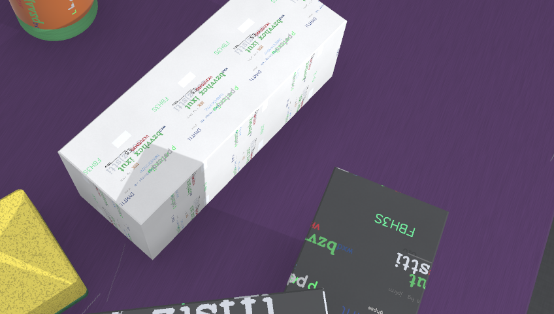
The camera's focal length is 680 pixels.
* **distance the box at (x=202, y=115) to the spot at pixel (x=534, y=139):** 0.259 meters
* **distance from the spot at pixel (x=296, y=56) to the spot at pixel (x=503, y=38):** 0.205 meters
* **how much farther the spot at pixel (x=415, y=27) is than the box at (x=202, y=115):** 0.129 meters
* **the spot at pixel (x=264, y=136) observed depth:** 0.482 meters
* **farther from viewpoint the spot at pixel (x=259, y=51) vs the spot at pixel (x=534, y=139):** the spot at pixel (x=534, y=139)
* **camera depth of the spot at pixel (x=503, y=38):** 0.554 meters
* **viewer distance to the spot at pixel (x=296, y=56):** 0.446 meters
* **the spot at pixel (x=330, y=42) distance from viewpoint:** 0.463 meters
